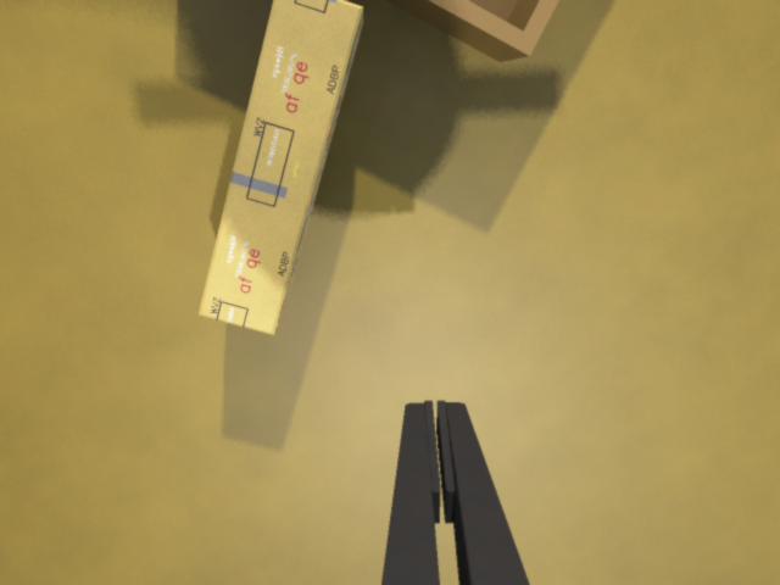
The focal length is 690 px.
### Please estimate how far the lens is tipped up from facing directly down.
Approx. 17 deg.

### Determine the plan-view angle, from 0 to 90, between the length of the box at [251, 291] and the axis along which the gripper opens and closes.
Approx. 72 deg.

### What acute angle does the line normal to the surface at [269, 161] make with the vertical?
Approx. 0 deg.

